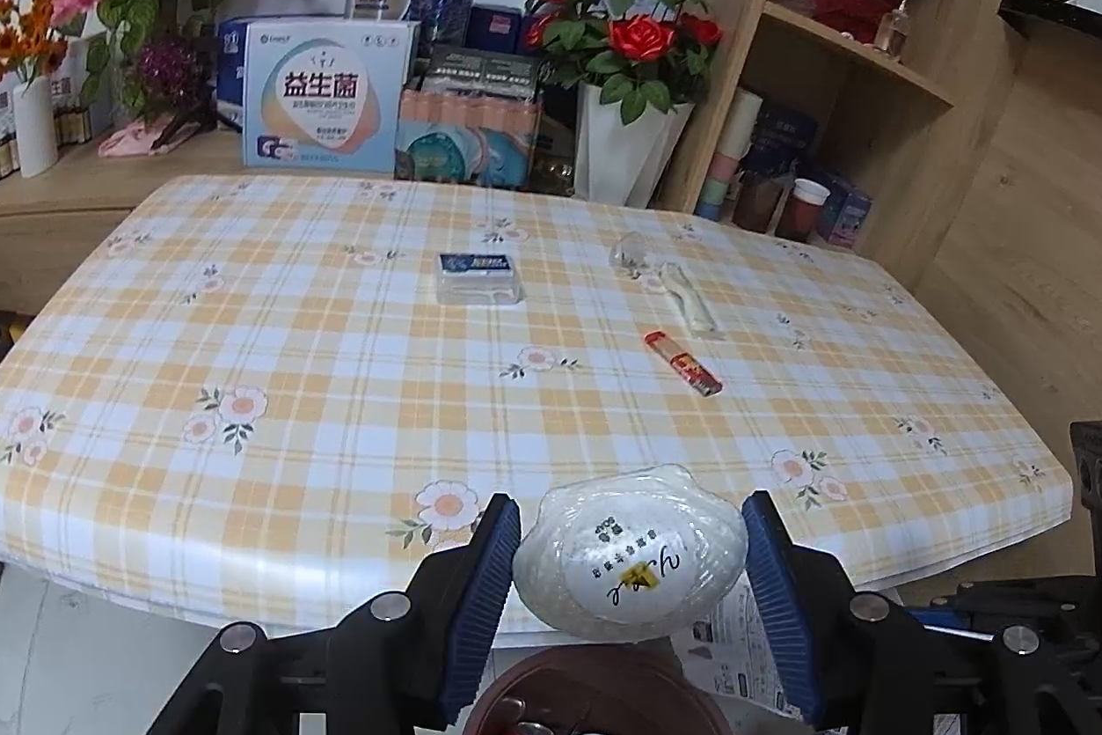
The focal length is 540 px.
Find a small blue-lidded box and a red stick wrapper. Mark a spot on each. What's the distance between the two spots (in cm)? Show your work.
Small blue-lidded box: at (479, 278), depth ~ 47.4 cm
Red stick wrapper: at (684, 364), depth ~ 48.9 cm
Gap across the image ~ 20.1 cm
Depth gap = 48.9 - 47.4 = 1.5 cm
Total distance = sqrt(gap across the image**2 + depth gap**2) = sqrt(20.1**2 + 1.5**2) = 20.2 cm
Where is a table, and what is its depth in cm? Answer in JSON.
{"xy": [297, 342], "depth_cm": 37.8}
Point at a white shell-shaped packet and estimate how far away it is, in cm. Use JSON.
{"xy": [631, 554], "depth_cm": 11.2}
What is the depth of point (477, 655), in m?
0.08
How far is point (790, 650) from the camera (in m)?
0.08
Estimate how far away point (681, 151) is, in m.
0.82
